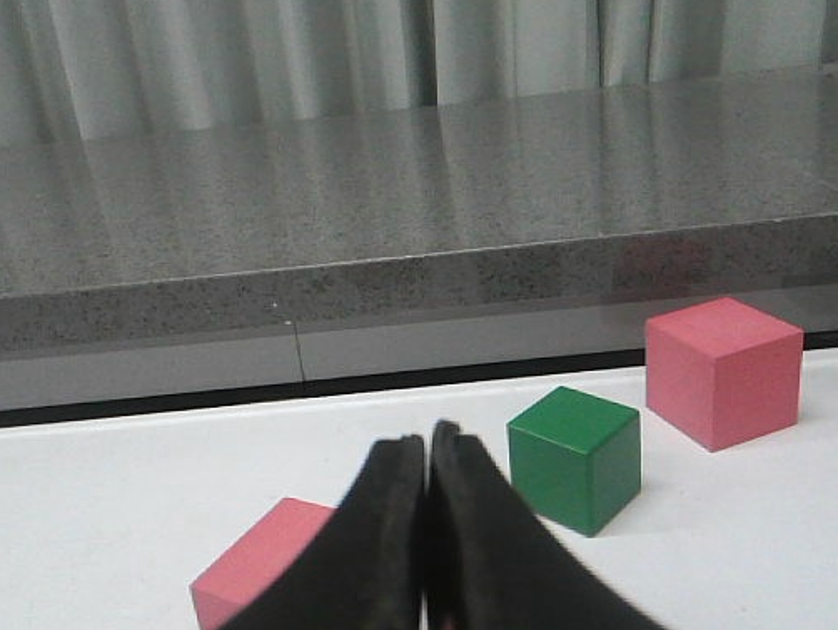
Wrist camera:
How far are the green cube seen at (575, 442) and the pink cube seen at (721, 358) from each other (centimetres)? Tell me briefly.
Approximately 10 cm.

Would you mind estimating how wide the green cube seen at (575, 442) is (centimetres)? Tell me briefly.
The green cube seen at (575, 442): about 7 cm.

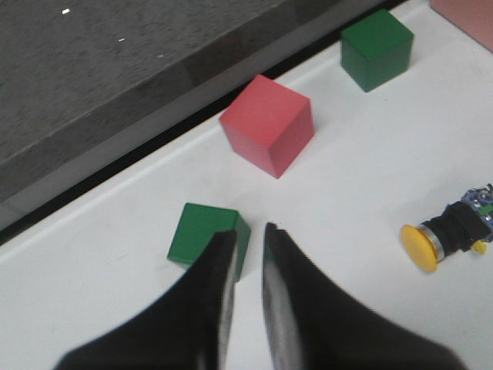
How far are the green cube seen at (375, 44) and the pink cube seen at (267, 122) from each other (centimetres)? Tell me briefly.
Approximately 13 cm.

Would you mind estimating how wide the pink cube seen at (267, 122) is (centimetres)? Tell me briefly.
The pink cube seen at (267, 122): about 8 cm.

